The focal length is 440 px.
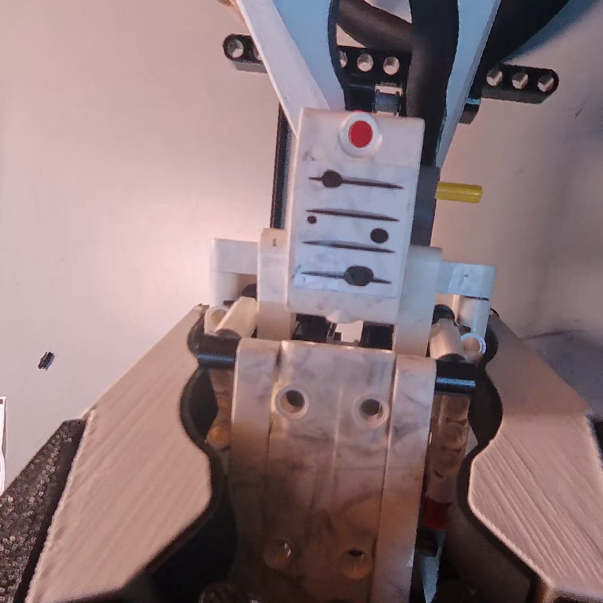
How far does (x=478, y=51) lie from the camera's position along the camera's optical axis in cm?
11.4

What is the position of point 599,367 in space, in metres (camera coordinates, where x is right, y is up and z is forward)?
(0.099, -0.022, 0.133)

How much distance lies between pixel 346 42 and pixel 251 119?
2.50 inches

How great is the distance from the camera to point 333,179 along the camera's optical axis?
9.0 cm

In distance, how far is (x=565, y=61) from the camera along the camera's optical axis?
0.16 metres

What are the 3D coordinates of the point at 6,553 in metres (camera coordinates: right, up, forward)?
(-0.042, -0.038, 0.066)

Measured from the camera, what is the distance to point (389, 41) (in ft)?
0.63

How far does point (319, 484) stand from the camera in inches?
3.43

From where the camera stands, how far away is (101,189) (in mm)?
346

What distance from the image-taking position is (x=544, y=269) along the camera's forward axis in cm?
15.0

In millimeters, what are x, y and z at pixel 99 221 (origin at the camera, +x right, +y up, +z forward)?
(-138, 52, 343)

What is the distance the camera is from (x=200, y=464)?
7.9 centimetres

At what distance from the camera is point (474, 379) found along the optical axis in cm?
8.5
